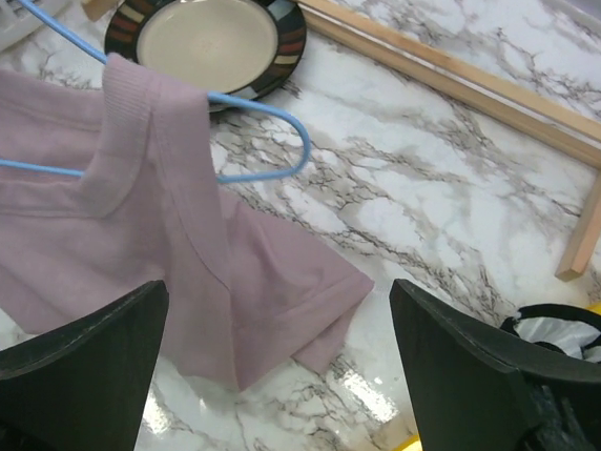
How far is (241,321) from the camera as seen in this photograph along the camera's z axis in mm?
338

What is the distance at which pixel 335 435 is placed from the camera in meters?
0.324

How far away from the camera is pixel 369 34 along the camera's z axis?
1.466 feet

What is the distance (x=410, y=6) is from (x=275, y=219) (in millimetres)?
333

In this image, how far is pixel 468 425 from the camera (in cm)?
8.5

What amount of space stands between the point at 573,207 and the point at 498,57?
197 millimetres

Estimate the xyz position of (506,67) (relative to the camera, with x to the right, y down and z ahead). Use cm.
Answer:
(23.7, -18.1, 47.7)

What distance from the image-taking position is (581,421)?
0.052 m

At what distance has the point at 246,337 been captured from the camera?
335 mm

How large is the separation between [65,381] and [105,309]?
3.3 centimetres

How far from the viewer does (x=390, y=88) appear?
1.517 ft

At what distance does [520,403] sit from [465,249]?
34.4cm

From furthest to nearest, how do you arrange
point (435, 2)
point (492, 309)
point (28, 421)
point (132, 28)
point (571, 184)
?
point (435, 2), point (132, 28), point (571, 184), point (492, 309), point (28, 421)

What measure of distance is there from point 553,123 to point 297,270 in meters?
0.294

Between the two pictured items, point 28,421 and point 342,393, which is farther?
point 342,393

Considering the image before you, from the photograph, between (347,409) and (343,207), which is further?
(343,207)

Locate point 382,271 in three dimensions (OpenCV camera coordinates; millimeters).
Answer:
(75, 42, 378)

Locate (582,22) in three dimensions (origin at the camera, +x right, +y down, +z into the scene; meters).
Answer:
(0.342, -0.246, 0.506)

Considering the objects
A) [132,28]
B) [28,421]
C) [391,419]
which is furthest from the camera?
[132,28]

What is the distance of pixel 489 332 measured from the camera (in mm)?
93

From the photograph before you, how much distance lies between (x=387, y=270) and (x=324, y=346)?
0.091 metres

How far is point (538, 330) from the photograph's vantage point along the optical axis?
0.302m

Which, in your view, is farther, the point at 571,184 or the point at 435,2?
the point at 435,2
